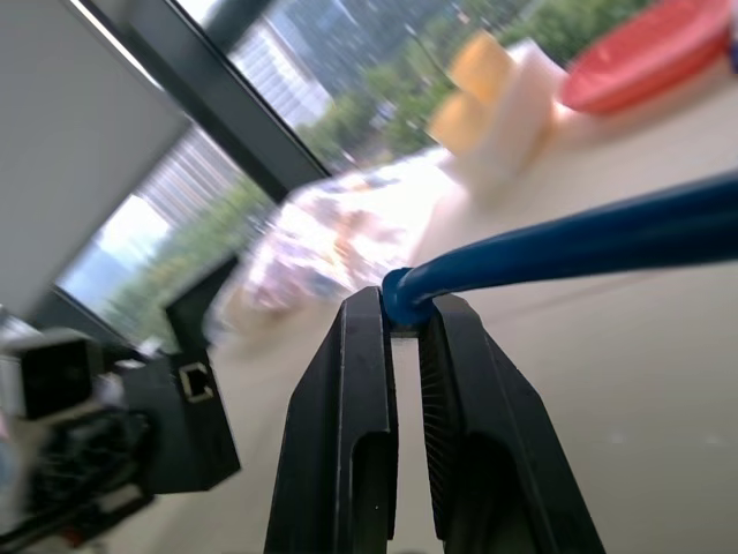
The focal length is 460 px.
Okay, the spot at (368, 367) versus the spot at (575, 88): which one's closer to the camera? the spot at (368, 367)
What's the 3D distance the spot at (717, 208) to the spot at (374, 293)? 2.3 inches
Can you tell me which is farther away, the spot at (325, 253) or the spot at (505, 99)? the spot at (325, 253)
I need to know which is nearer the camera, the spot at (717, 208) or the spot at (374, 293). the spot at (717, 208)
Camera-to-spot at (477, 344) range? 2.9 inches
